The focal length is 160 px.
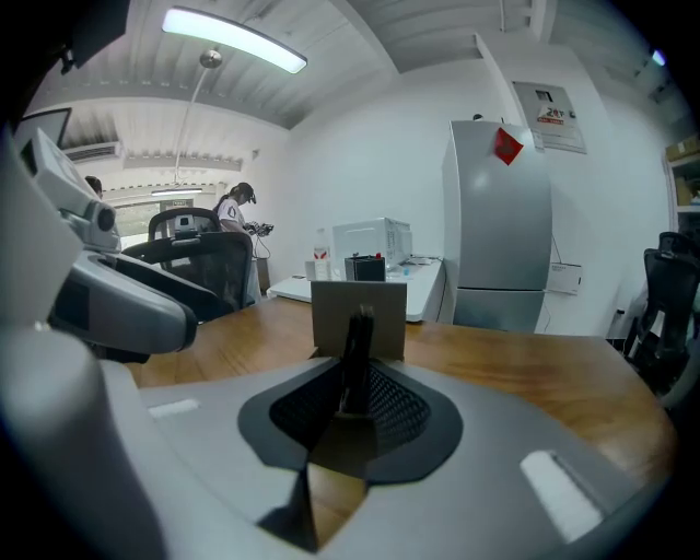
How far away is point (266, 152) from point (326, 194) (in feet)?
6.022

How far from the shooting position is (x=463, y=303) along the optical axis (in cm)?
71.8

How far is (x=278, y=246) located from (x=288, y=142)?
63.37 inches

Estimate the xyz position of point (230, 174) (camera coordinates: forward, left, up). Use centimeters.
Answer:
(311.1, 294.8, 253.1)

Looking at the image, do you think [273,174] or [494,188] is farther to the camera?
[273,174]

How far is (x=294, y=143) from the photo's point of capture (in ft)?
6.118

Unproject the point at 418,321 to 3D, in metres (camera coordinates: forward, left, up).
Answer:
(0.347, -0.151, -0.097)

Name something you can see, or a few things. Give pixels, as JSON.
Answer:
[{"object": "black marker", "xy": [356, 349]}]

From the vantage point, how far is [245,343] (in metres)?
0.304

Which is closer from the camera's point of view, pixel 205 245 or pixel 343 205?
pixel 205 245

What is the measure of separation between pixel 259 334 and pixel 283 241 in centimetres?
229.5

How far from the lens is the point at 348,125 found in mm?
1376

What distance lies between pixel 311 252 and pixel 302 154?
51.67 inches

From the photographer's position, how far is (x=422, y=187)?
1.165 m

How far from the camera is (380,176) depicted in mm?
1343

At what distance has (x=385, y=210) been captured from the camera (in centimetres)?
139.5

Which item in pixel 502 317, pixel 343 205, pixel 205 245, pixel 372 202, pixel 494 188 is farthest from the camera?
pixel 343 205

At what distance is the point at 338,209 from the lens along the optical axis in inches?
66.48
